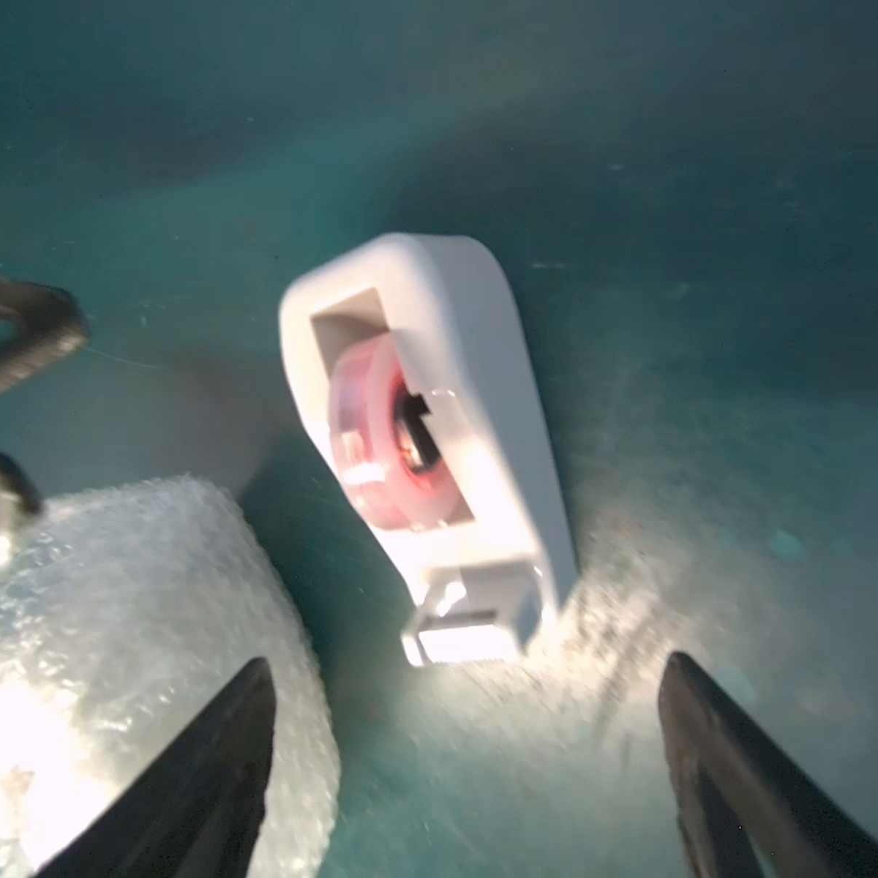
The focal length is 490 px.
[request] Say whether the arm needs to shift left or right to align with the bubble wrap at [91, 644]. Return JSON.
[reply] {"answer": "left"}
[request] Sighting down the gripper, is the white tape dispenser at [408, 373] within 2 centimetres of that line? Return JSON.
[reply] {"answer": false}
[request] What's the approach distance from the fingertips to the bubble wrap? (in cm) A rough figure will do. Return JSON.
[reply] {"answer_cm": 4}
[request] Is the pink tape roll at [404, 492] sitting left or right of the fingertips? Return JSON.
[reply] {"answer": "left"}
